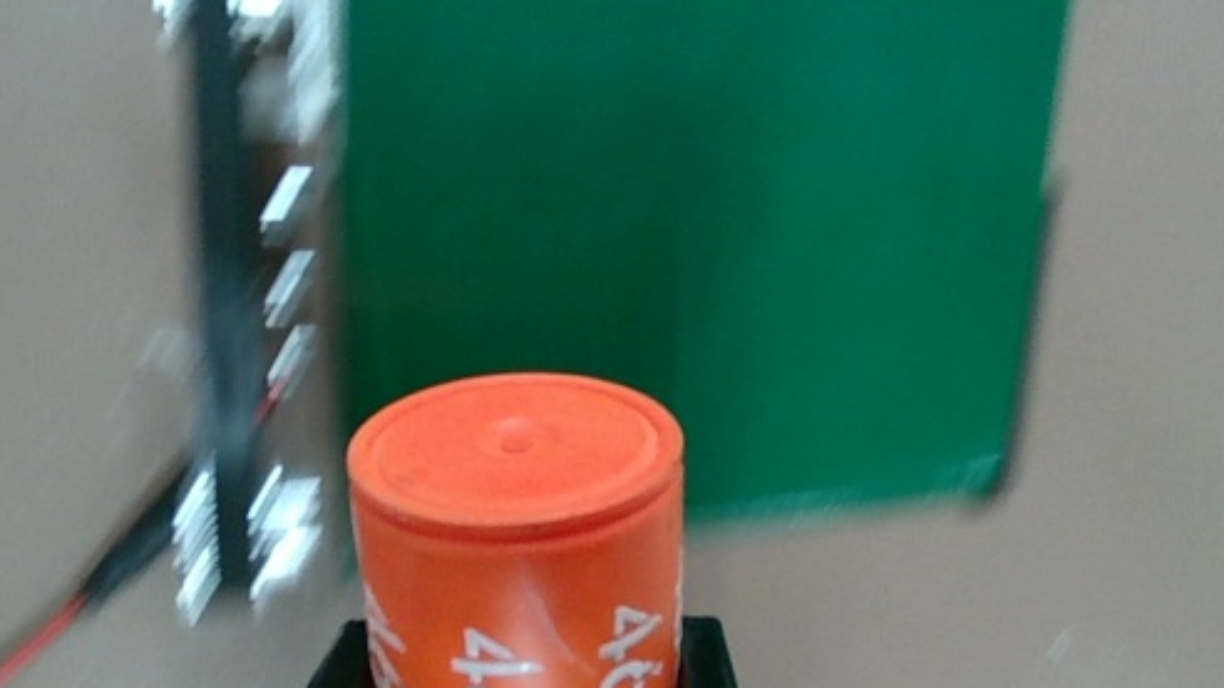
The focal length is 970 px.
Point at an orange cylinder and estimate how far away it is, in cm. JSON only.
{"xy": [517, 495], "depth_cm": 11.6}
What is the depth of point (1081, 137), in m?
0.295
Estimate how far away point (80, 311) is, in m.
0.219
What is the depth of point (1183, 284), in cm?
32.2
